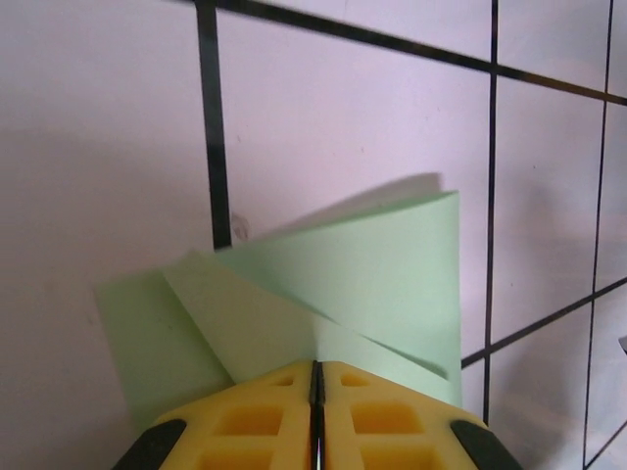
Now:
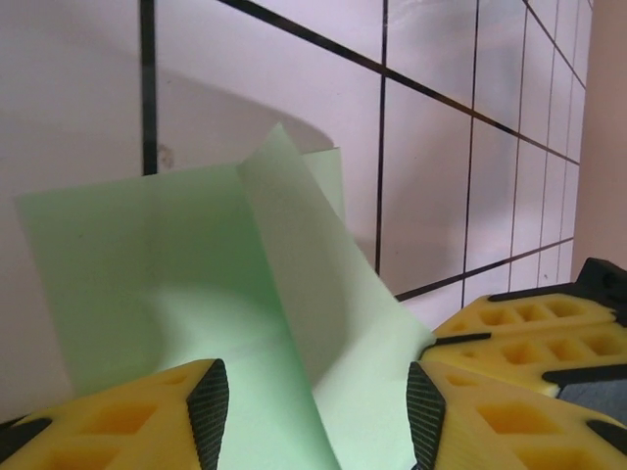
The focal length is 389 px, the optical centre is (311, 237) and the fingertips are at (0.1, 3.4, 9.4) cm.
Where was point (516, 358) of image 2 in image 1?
out of view
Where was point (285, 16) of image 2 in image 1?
[375, 28]
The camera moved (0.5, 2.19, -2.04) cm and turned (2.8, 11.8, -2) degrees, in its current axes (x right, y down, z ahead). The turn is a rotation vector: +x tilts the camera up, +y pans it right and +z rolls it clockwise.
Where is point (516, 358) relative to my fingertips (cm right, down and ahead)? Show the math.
Same point in image 1: out of view, so can't triangulate
Depth by eye ~ 12.4 cm
Right of the camera = (x - centre x) * depth / focal length = (516 - 311) * 12.4 / 389 = 6.5 cm
Down from the camera = (y - centre y) * depth / focal length = (358 - 237) * 12.4 / 389 = 3.9 cm
From the fingertips = (right, down, depth) - fingertips = (6.5, 3.9, 12.4) - (0.1, 3.4, 9.4) = (6.4, 0.5, 3.0) cm
Between the fingers? no
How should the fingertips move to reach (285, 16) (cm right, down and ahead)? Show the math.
Same point in image 1: (375, 28)
Lens distortion: small
Without the rotation = (375, 28) rotated by (-2.8, -11.8, 2) degrees = (300, 55)
Disparity in y = 55 - 16 = 39 px
Pixels from centre = 55 - 237 = -182 px
Depth = (focal length * move down - pixels from centre * move ahead) / disparity = (389 * 2.19 - (-182) * (-2.04)) / 39 = (851.91 - 371.28) / 39 = 480.63 / 39 = 12.3 cm
Right of the camera = (x - centre x) * depth / focal length = (285 - 311) * 12.3 / 389 = -0.8 cm
Down from the camera = (y - centre y) * depth / focal length = (16 - 237) * 12.3 / 389 = -7.0 cm
From the fingertips = (right, down, depth) - fingertips = (-0.8, -7.0, 12.3) - (0.1, 3.4, 9.4) = (-0.9, -10.4, 2.9) cm
Between the fingers? no
